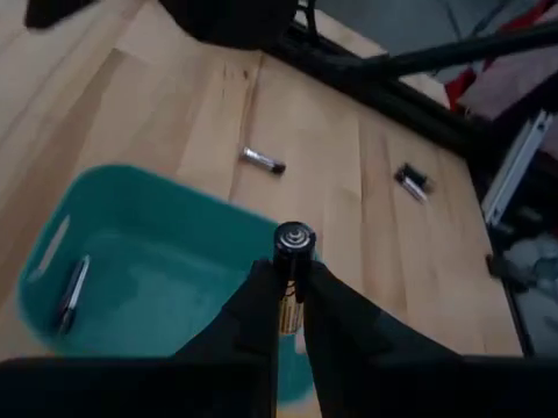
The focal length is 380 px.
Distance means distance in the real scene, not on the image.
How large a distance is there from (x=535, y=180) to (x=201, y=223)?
0.562 m

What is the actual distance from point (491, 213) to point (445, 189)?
0.225 ft

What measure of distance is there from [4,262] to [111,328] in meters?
0.071

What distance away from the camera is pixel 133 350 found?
21.1 cm

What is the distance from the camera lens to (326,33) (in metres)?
0.545

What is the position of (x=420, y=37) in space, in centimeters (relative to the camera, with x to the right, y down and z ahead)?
(114.7, -140.0, 315.5)

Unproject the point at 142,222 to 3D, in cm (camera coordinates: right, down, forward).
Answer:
(-9.2, 0.9, 24.6)

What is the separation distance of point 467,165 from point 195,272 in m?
0.451

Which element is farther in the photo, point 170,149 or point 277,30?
point 170,149

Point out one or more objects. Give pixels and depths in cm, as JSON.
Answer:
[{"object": "slim battery", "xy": [72, 295], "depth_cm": 20.5}]

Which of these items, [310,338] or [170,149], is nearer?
[310,338]

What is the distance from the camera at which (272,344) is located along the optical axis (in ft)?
0.205

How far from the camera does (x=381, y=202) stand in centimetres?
40.6

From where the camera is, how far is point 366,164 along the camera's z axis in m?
0.430

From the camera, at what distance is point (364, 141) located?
0.454m

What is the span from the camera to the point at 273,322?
0.230 ft

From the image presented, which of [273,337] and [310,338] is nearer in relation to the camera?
[273,337]

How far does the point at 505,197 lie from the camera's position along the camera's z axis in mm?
502
